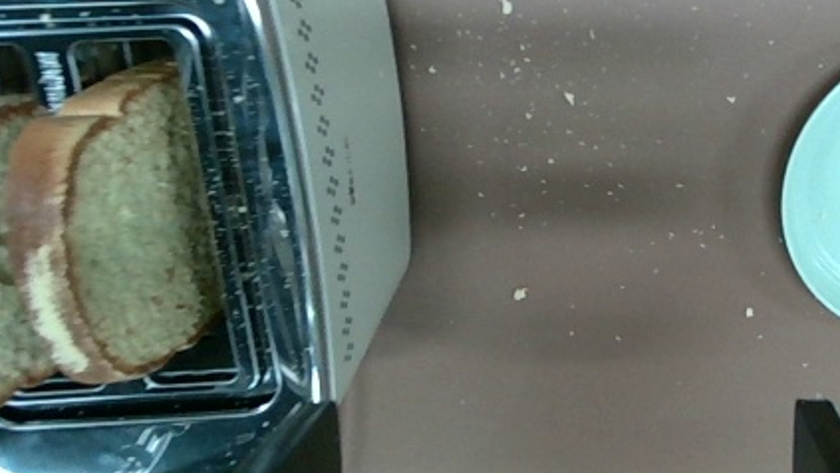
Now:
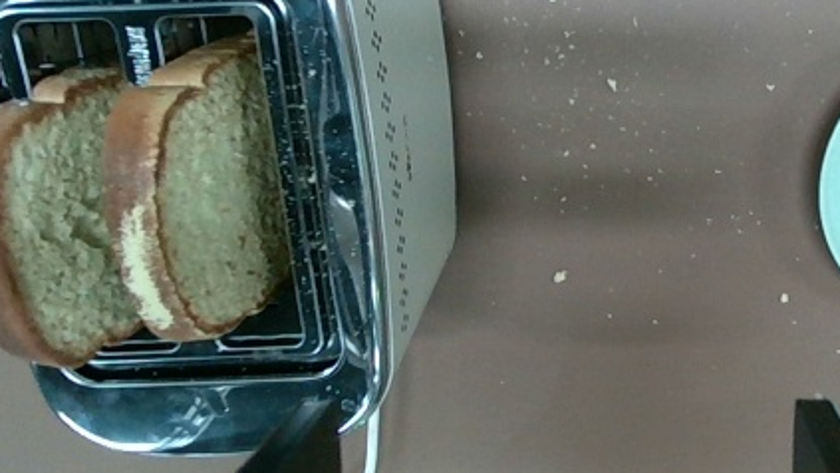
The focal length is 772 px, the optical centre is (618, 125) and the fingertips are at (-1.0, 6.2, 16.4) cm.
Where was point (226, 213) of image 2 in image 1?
[150, 246]
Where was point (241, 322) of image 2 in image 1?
[170, 359]
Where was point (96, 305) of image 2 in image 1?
[10, 345]
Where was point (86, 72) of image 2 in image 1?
out of view
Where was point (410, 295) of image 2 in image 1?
[354, 322]
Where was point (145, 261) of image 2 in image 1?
[54, 303]
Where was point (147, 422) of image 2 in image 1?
[74, 463]
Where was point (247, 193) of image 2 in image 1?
[174, 224]
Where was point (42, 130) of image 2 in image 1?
out of view
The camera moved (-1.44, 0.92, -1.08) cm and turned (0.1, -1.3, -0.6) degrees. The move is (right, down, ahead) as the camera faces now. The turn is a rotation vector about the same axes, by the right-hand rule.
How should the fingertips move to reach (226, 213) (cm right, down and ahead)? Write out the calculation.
In image 1: (150, 246)
Lens distortion: small
Corrected for the turn = (150, 246) rotated by (-0.1, 1.3, 0.6) degrees = (172, 241)
Disparity in x = 172 - 226 = -54 px
Pixels from centre = 172 - 618 = -446 px
Depth = (focal length * move right - pixels from centre * move ahead) / disparity = (772 * (-1.44) - (-446) * (-1.08)) / (-54) = (-1111.68 - 481.68) / (-54) = -1593.36 / (-54) = 29.5 cm
Right of the camera = (x - centre x) * depth / focal length = (226 - 618) * 29.5 / 772 = -15.0 cm
Down from the camera = (y - centre y) * depth / focal length = (213 - 125) * 29.5 / 772 = 3.4 cm
Offset = (right, down, depth) - fingertips = (-15.0, 3.4, 29.5) - (-1.0, 6.2, 16.4) = (-14.0, -2.8, 13.1) cm
Between the fingers? no
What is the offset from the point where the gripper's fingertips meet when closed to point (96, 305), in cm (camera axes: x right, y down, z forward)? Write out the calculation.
In image 1: (10, 345)
Lens distortion: small
Corrected for the turn = (10, 345) rotated by (-0.1, 1.3, 0.6) degrees = (35, 336)
Disparity in x = 35 - 96 = -61 px
Pixels from centre = 35 - 618 = -583 px
Depth = (focal length * move right - pixels from centre * move ahead) / disparity = (772 * (-1.44) - (-583) * (-1.08)) / (-61) = (-1111.68 - 629.64) / (-61) = -1741.32 / (-61) = 28.5 cm
Right of the camera: about -19.5 cm
Down from the camera: about 6.7 cm
Offset = (right, down, depth) - fingertips = (-19.5, 6.7, 28.5) - (-1.0, 6.2, 16.4) = (-18.5, 0.5, 12.1) cm
Between the fingers? no
